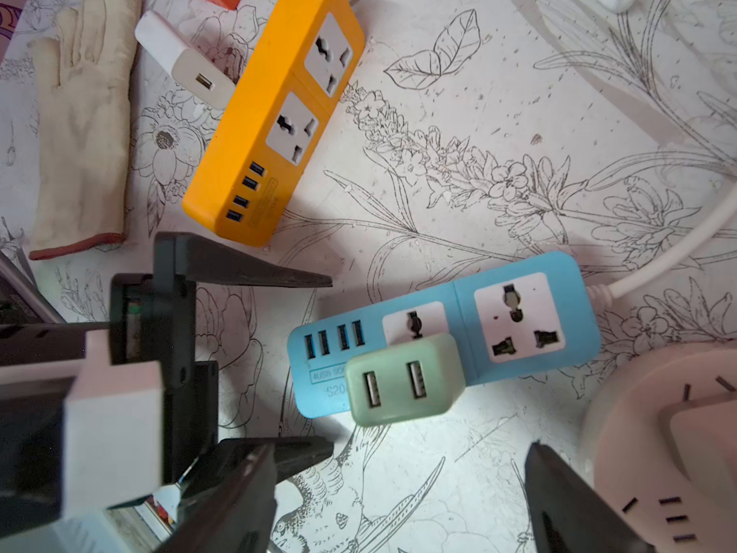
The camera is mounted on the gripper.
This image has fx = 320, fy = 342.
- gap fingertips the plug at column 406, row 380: 0.030 meters.
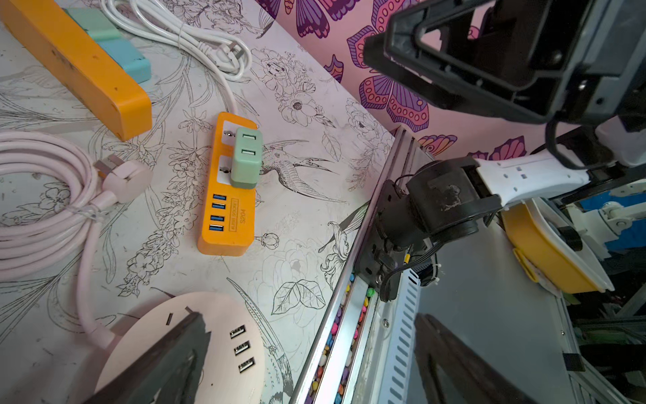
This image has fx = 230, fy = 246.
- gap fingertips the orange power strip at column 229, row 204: 0.167 meters.
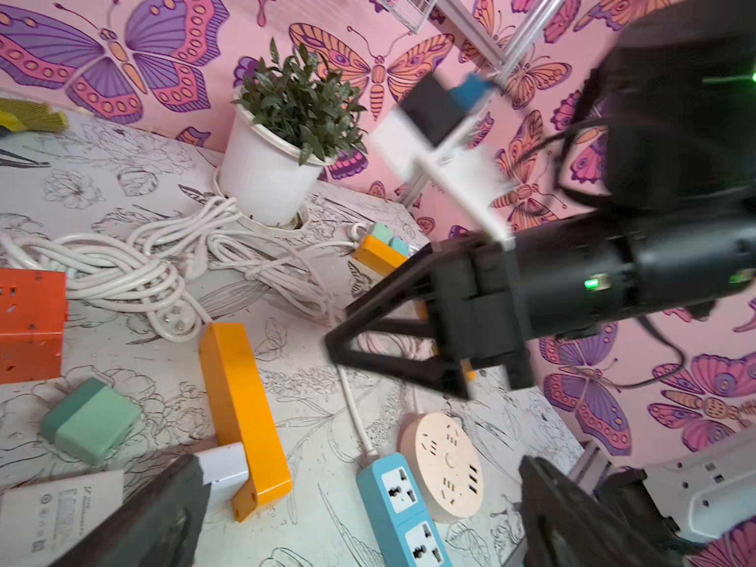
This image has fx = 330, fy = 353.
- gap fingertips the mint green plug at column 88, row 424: 0.241 meters.
